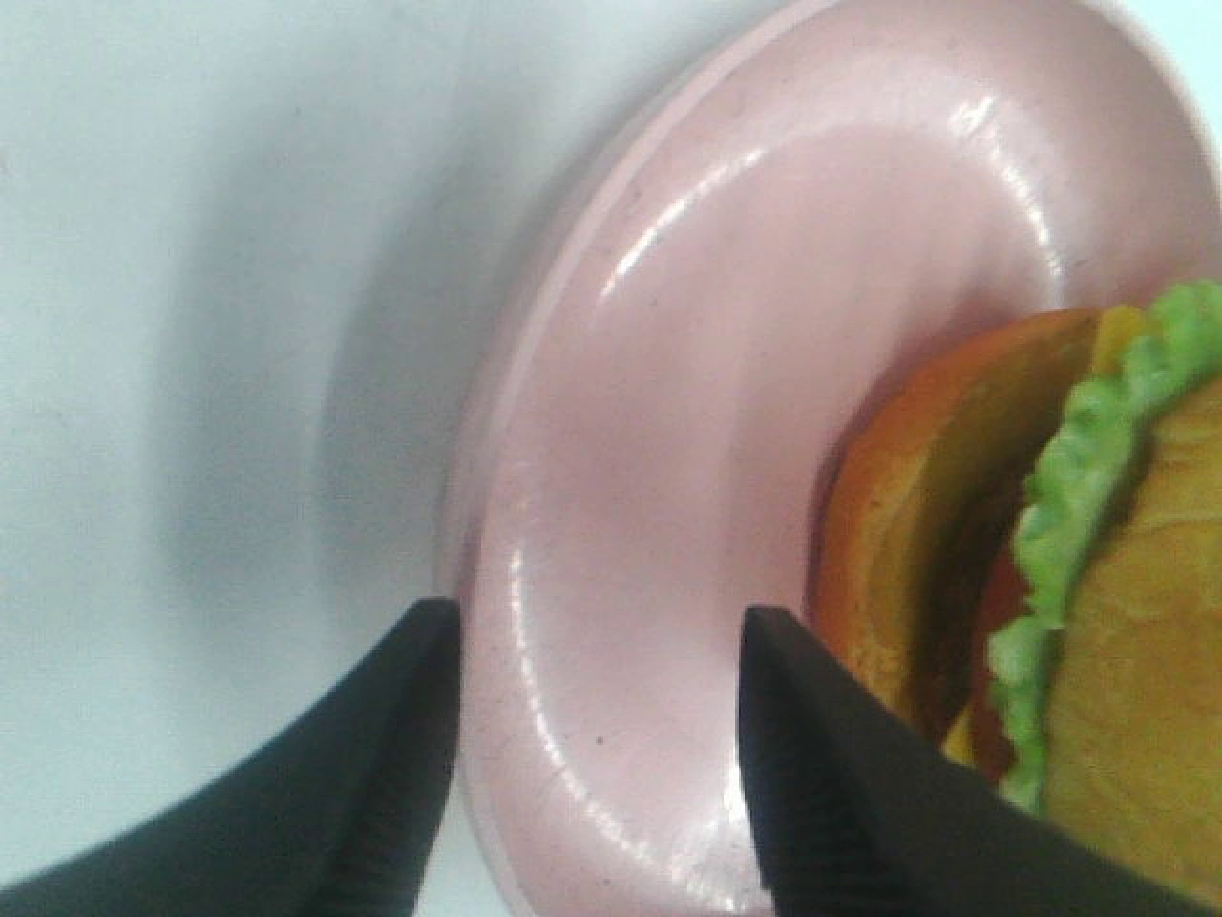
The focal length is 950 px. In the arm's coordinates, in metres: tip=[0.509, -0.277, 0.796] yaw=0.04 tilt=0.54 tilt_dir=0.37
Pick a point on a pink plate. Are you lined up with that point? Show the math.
Pink plate: pixel (707, 440)
Spot straight below the gripper: (502, 588)
Error right in the picture ≈ 0.040 m
Error up in the picture ≈ 0.019 m
Picture right, in the arm's axes = (cos(yaw), sin(yaw)) = (cos(0.04), sin(0.04)) = (0.999, 0.040)
Picture up, in the arm's axes = (-sin(yaw), cos(yaw)) = (-0.040, 0.999)
Move = error right · picture right + error up · picture up = 0.040 · (0.999, 0.040) + 0.019 · (-0.040, 0.999) = (0.039, 0.021) m
New position = tip + move = (0.509, -0.277) + (0.039, 0.021) = (0.548, -0.256) m
Distance to move = √(0.039² + 0.021²) = 0.044 m
Lined up (within 0.02 m)? 0.044 ≥ 0.02, so no
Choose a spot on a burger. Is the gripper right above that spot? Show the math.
Burger: pixel (1041, 595)
Spot straight below the gripper: (502, 588)
Error right in the picture ≈ 0.075 m
Error up in the picture ≈ -0.001 m
Picture right, in the arm's axes = (cos(yaw), sin(yaw)) = (cos(0.04), sin(0.04)) = (0.999, 0.040)
Picture up, in the arm's axes = (-sin(yaw), cos(yaw)) = (-0.040, 0.999)
Move = error right · picture right + error up · picture up = 0.075 · (0.999, 0.040) + (-0.001) · (-0.040, 0.999) = (0.075, 0.002) m
New position = tip + move = (0.509, -0.277) + (0.075, 0.002) = (0.584, -0.275) m
Distance to move = √(0.075² + 0.002²) = 0.075 m
Lined up (within 0.02 m)? 0.075 ≥ 0.02, so no
